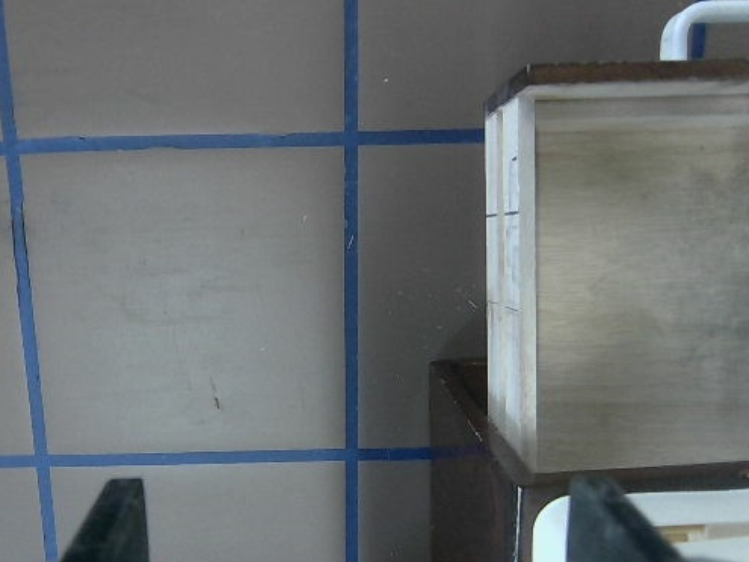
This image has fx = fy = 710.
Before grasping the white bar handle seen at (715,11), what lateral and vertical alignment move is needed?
right: 18.4 cm, up: 14.5 cm
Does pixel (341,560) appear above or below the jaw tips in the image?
below
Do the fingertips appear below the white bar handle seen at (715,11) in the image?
yes
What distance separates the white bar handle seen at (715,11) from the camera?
34.6 cm
